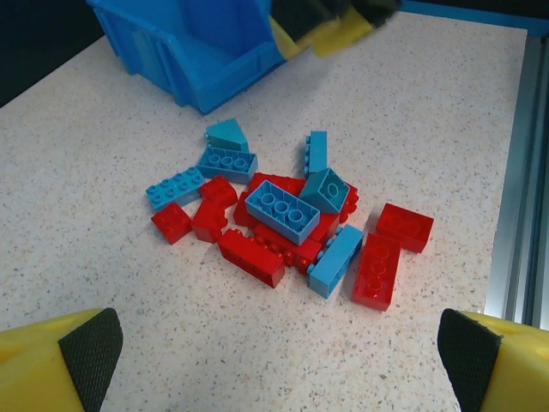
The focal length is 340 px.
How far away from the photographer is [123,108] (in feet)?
1.63

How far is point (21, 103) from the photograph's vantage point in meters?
0.52

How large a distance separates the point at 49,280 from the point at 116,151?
0.18m

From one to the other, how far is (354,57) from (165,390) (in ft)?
1.68

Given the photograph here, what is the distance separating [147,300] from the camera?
31.9cm

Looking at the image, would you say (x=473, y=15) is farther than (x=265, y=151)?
Yes

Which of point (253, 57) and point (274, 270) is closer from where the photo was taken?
point (274, 270)

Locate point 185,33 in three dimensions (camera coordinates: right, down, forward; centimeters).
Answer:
(-16.0, -31.1, 59.7)

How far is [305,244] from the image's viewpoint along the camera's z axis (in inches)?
12.08

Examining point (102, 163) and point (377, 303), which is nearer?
point (377, 303)

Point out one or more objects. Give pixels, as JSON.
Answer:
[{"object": "tray", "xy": [193, 51]}]

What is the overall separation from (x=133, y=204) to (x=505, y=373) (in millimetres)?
386

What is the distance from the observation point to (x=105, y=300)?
0.32 metres

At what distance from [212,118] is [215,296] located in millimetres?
258

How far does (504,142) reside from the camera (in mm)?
401

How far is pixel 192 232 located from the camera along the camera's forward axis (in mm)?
361

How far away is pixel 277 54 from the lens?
0.49m

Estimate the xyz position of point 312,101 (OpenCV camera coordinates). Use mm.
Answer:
(54, -147, 472)
